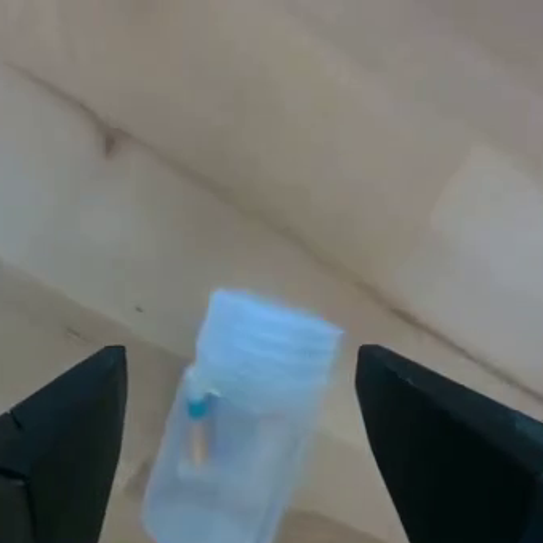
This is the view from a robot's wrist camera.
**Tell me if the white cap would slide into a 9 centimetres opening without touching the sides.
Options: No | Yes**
Yes

